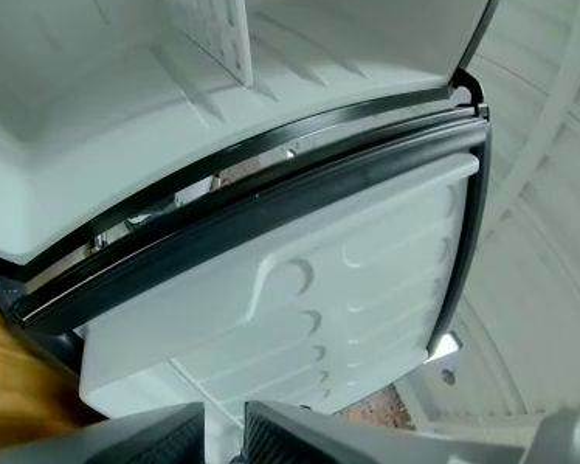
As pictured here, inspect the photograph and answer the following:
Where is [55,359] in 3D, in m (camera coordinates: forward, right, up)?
(0.105, -0.182, -0.095)

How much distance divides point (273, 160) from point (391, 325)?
253mm

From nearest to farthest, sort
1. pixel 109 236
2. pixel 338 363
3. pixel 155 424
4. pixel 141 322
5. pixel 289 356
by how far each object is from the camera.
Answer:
pixel 155 424 < pixel 141 322 < pixel 109 236 < pixel 289 356 < pixel 338 363

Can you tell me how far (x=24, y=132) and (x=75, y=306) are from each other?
20.1 cm

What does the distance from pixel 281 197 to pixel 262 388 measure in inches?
8.95

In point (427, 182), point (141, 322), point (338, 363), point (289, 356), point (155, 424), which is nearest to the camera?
point (155, 424)

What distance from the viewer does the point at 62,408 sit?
4.04 inches

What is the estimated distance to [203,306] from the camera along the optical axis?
0.384ft

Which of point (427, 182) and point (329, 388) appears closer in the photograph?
point (427, 182)

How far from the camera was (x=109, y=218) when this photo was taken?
132 mm

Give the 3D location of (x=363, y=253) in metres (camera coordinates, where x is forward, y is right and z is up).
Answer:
(0.212, 0.065, -0.018)

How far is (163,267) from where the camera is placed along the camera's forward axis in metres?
0.128

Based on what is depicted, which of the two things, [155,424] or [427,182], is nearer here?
[155,424]

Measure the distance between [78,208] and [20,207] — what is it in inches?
2.59

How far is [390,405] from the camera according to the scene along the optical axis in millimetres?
2812

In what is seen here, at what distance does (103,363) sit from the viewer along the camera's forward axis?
0.304 feet

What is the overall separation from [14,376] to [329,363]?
1.090 ft

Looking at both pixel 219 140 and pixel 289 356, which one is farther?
pixel 289 356

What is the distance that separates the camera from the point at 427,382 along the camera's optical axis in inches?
102.56

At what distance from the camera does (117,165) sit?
0.437ft

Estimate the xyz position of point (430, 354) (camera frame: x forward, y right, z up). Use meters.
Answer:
(0.382, 0.268, -0.204)

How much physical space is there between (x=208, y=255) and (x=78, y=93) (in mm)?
230

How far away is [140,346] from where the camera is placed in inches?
3.95
